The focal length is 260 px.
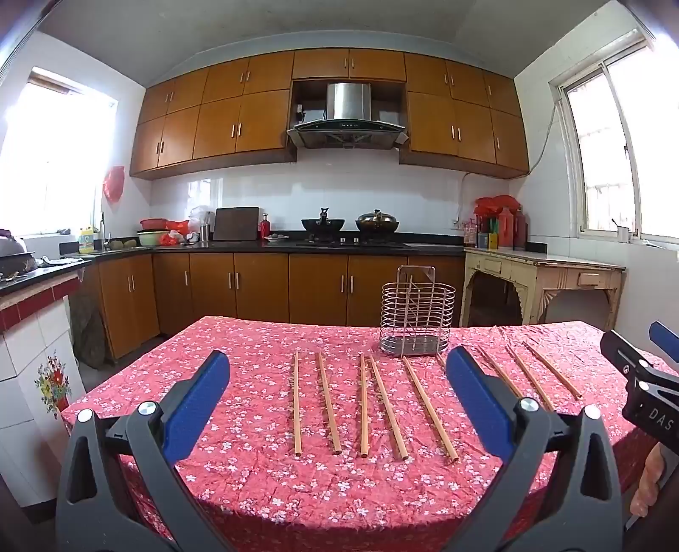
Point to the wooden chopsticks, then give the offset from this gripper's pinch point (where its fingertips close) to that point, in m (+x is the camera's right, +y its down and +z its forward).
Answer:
(388,407), offset (0.066, 0.140, 0.183)

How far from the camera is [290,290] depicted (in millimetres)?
1654

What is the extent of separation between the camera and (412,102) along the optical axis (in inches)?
63.32

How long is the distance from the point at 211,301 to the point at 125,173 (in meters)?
1.57

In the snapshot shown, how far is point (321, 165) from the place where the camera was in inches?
81.36

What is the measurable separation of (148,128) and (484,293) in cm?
312.3

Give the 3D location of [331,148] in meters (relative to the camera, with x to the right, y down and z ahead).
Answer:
(-0.066, -1.080, 2.043)

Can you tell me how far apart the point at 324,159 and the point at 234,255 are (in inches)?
43.53

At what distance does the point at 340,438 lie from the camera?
0.26m

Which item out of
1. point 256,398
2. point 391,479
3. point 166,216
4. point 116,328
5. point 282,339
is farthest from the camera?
point 166,216

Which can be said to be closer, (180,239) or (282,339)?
(282,339)

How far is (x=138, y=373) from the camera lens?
324mm

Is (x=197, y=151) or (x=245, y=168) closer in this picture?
(x=197, y=151)

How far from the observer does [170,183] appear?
2.11m

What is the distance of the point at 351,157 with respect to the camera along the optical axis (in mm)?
2051

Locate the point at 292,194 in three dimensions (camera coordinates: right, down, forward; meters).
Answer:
(-0.393, -0.688, 2.107)

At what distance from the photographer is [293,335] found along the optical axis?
22.44 inches

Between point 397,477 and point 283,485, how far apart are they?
0.11 meters
